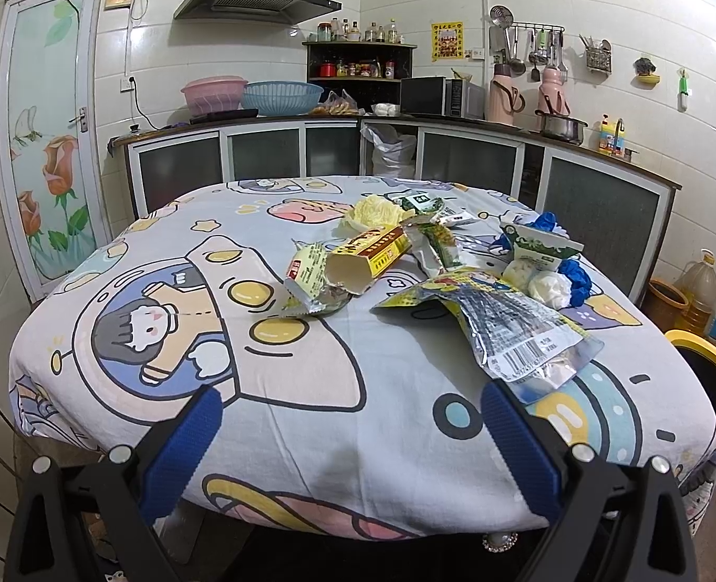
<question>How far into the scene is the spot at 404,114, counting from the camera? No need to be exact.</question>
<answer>The spot at 404,114 has a depth from the camera of 186 cm.</answer>
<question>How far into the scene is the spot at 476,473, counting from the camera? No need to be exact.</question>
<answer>The spot at 476,473 has a depth from the camera of 15 cm.</answer>
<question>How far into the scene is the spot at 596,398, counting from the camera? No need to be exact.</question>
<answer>The spot at 596,398 has a depth from the camera of 19 cm.</answer>
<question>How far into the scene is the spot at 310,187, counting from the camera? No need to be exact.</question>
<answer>The spot at 310,187 has a depth from the camera of 72 cm.</answer>
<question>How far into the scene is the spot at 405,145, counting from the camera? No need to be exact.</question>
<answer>The spot at 405,145 has a depth from the camera of 175 cm.</answer>
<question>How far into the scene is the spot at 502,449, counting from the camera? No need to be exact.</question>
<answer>The spot at 502,449 has a depth from the camera of 9 cm.</answer>
